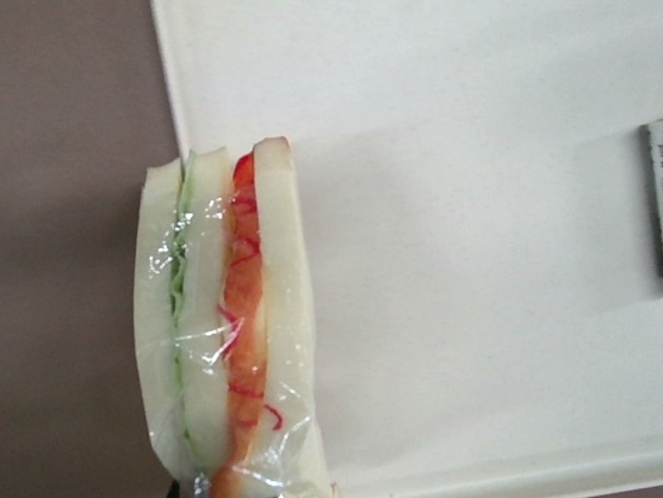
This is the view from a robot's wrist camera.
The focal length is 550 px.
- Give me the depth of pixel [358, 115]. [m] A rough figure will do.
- 0.22 m
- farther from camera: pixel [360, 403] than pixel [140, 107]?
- Yes
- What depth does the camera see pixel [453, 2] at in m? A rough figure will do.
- 0.22 m
